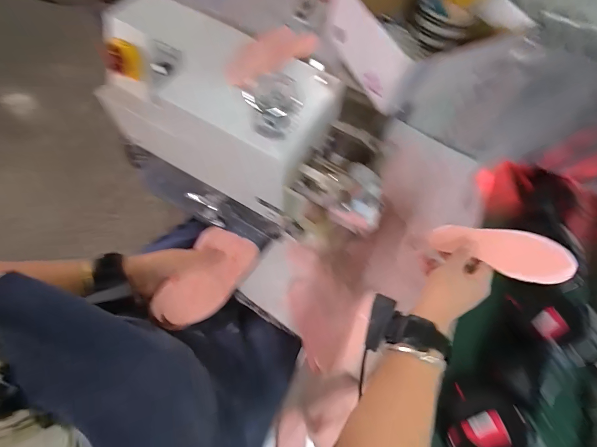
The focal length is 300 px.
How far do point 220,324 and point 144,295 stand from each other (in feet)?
0.601

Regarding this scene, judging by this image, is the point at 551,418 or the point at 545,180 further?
the point at 545,180

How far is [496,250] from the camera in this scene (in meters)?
0.404

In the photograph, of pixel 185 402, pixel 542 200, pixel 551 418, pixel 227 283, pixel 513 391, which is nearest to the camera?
pixel 185 402

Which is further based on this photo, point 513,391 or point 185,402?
point 513,391

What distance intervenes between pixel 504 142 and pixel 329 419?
66.9cm

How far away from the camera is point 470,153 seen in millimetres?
718

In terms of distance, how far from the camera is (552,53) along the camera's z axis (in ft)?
1.587

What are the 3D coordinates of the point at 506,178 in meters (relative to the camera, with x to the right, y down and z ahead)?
(0.508, -0.110, 0.727)

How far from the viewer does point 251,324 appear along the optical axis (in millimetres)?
571

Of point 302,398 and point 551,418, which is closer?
point 302,398

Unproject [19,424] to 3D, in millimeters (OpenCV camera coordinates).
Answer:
(-157, 113, 168)

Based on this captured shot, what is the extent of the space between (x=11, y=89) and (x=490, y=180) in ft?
8.226

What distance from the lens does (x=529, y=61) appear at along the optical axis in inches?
19.88

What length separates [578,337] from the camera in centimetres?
57.9

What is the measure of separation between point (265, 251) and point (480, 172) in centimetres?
55.9

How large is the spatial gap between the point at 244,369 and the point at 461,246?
1.305ft

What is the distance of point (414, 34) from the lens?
0.471 m

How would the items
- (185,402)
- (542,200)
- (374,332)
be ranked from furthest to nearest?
(542,200) > (374,332) > (185,402)

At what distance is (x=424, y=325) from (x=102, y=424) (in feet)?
1.011

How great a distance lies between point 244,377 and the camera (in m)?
0.495

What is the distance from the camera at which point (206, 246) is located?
0.455 meters

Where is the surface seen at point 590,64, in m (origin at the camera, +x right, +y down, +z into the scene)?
(0.473, -0.257, 0.484)
